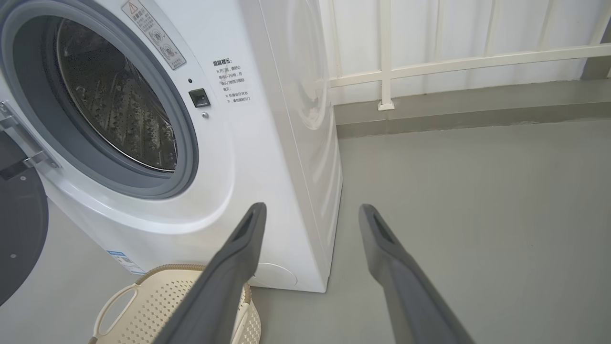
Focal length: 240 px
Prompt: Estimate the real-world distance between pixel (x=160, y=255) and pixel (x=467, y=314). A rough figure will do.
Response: about 63 cm

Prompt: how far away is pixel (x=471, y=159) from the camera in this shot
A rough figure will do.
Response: about 75 cm

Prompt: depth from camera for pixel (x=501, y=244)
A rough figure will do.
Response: about 49 cm

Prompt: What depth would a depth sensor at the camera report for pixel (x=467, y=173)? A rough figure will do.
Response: about 70 cm

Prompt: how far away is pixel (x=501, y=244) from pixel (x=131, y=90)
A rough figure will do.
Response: about 94 cm

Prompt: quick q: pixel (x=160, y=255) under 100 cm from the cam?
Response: yes

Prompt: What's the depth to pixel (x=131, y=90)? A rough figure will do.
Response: about 57 cm

